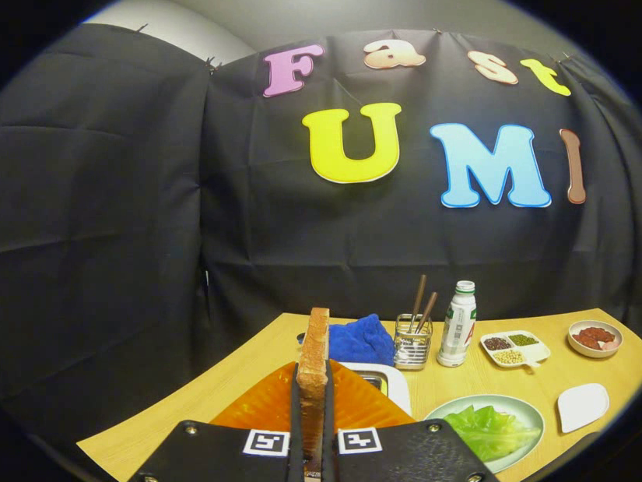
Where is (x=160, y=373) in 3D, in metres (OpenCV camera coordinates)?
(-0.598, 0.547, 0.681)

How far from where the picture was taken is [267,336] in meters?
0.631

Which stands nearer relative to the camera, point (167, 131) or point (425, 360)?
point (425, 360)

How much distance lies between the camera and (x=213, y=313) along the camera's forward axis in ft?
3.084

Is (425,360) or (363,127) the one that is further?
(363,127)

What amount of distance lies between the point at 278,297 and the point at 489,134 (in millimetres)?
921

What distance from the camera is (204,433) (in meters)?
0.053

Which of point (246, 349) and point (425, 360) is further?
point (246, 349)

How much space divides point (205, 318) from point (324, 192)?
0.753 m

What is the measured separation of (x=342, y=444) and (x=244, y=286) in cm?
87.5

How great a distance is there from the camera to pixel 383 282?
2.370 feet

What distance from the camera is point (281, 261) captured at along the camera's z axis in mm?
819

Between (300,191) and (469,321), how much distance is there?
0.623 metres

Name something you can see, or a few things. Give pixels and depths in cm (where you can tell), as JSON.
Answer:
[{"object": "small white dish", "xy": [582, 406]}, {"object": "pale green plate", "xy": [533, 417]}, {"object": "white bottle", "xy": [457, 326], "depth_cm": 41.6}, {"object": "wooden table", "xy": [471, 381], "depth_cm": 35.8}, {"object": "white appliance", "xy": [393, 385], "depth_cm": 19.7}, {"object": "blue cloth", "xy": [362, 342], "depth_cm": 47.7}]

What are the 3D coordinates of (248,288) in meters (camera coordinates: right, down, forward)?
(-0.259, 0.192, 0.871)

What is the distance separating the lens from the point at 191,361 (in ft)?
2.725

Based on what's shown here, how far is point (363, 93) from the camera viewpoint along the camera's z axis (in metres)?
0.712

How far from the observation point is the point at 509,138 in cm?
55.9
